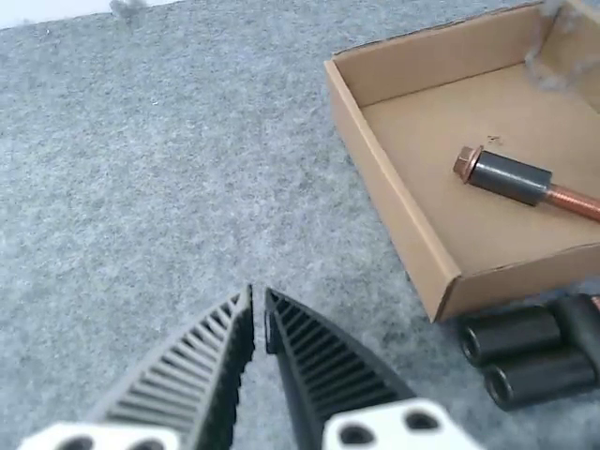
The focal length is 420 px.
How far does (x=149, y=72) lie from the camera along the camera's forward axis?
340mm

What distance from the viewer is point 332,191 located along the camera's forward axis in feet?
0.82

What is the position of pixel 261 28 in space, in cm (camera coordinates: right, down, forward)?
(-3.3, -16.8, 35.8)

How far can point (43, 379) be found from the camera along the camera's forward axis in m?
0.20

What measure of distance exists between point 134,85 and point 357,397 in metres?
0.32

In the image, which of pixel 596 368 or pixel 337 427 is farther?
pixel 596 368

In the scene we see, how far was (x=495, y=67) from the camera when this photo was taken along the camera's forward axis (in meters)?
0.29

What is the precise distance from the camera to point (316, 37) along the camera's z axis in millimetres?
342

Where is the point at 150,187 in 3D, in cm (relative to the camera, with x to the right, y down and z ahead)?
(-9.5, -2.5, 27.0)

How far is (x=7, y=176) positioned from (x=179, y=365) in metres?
0.27

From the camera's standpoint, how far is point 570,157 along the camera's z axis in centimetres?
24.6

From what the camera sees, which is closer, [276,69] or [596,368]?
[596,368]

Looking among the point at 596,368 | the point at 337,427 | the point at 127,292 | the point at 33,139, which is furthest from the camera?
the point at 33,139

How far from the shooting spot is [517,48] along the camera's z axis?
289 millimetres

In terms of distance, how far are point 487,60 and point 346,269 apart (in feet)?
0.61

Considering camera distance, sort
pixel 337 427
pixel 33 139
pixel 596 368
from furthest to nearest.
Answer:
1. pixel 33 139
2. pixel 596 368
3. pixel 337 427

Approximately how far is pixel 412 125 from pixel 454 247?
0.10 metres

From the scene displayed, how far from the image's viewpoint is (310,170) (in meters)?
0.26

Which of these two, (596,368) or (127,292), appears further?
(127,292)

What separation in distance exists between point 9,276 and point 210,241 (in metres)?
0.12

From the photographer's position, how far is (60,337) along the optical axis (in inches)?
8.56

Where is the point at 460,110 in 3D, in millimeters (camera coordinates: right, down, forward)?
(106, -77, 279)
